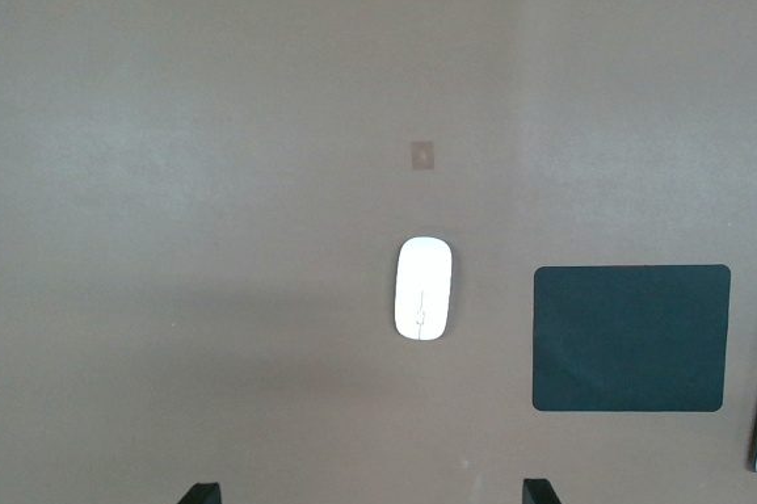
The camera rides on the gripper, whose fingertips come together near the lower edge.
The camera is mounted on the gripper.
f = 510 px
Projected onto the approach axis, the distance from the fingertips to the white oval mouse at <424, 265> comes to 15 in.
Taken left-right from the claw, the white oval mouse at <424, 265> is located 1 in to the right.
